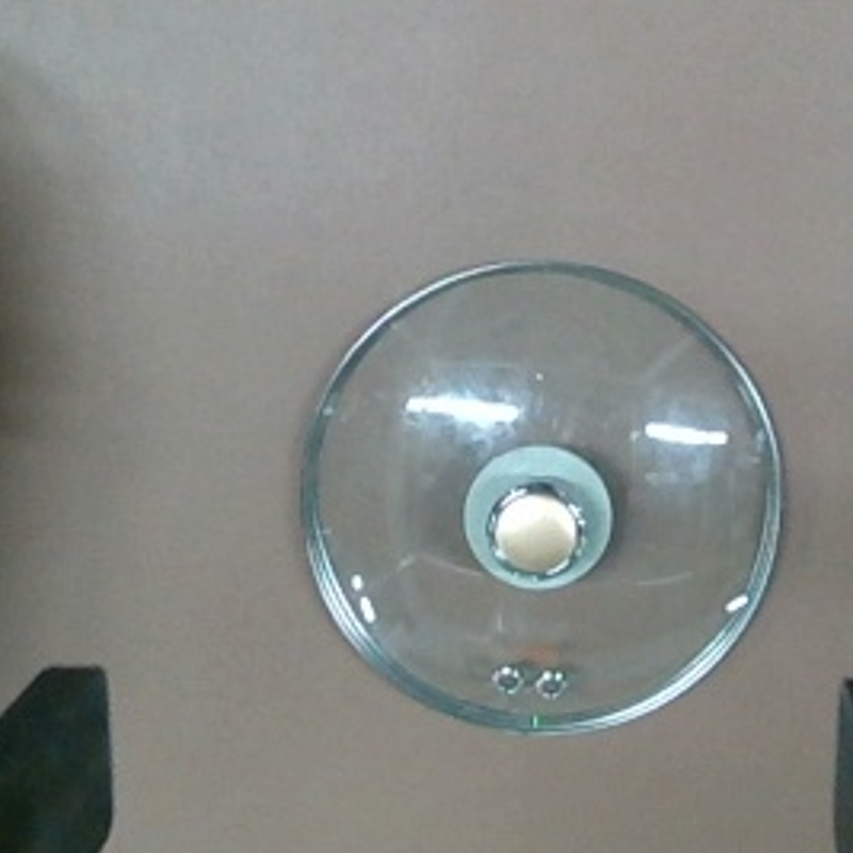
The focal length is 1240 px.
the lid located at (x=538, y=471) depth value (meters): 0.589
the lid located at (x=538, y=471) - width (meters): 0.240
